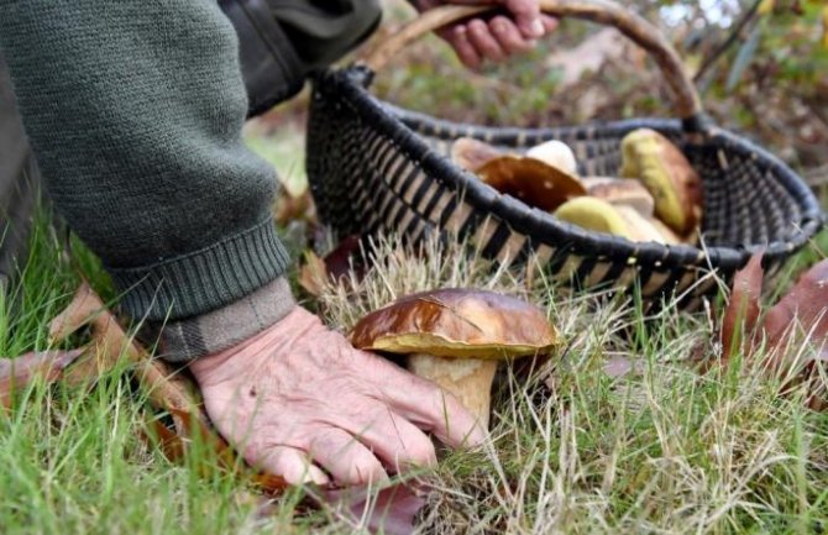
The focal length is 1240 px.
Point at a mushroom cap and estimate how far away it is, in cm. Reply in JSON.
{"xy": [457, 325], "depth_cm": 65.5}
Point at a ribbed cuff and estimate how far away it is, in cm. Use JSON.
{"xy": [203, 277], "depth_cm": 69.3}
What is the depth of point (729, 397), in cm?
65.6
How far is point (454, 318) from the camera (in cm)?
65.7
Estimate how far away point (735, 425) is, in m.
0.653
